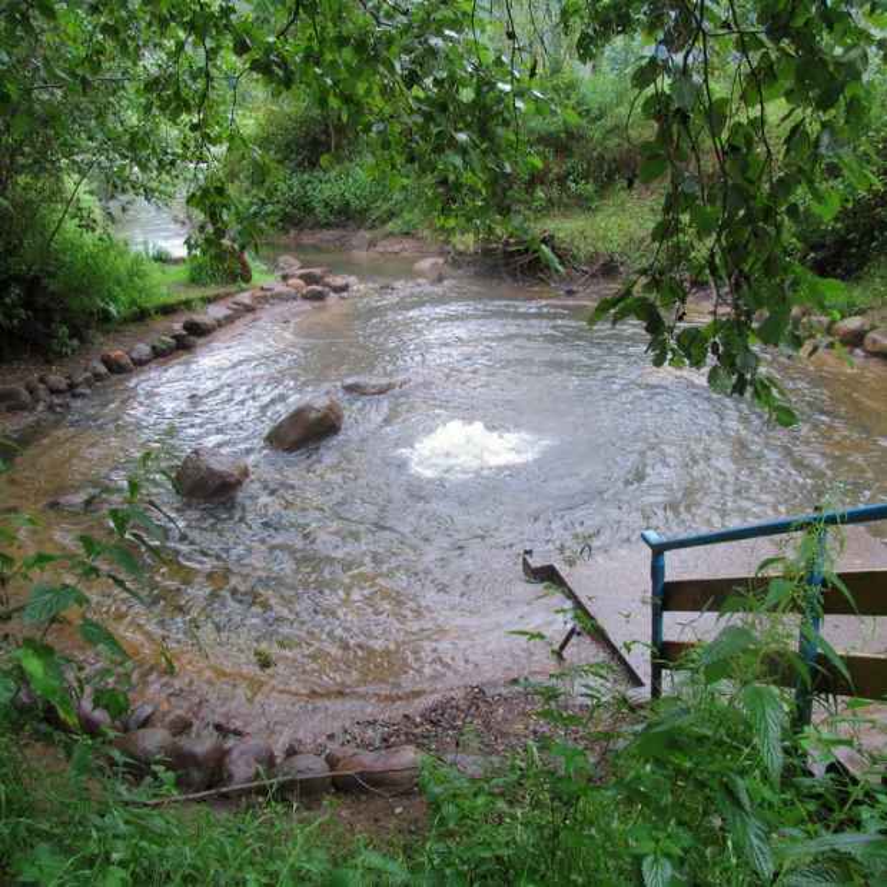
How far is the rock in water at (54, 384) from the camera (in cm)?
878.1
